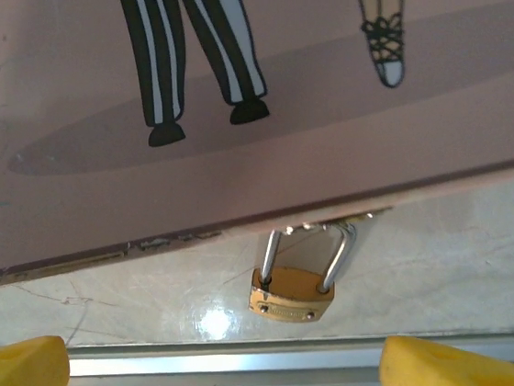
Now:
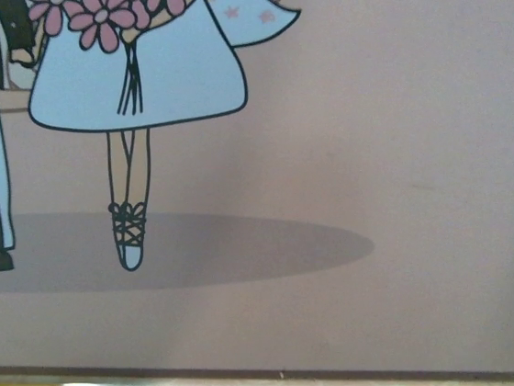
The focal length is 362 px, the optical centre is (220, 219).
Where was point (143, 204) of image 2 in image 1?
moved
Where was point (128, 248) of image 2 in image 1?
moved
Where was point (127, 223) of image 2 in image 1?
moved
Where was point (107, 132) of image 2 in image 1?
out of view
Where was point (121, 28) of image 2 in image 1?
out of view
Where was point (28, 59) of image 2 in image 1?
out of view
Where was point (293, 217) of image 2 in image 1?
out of view
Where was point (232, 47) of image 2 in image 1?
out of view
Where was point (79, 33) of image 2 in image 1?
out of view
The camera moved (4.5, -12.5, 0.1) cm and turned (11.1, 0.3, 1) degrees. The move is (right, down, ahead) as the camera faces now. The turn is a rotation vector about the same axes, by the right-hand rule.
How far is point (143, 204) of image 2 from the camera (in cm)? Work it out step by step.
Match in image 1: it moved, so can't triangulate
Depth by eye ≈ 5.8 cm
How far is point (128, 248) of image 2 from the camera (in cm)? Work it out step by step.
Match in image 1: it moved, so can't triangulate
Depth by eye ≈ 5.9 cm
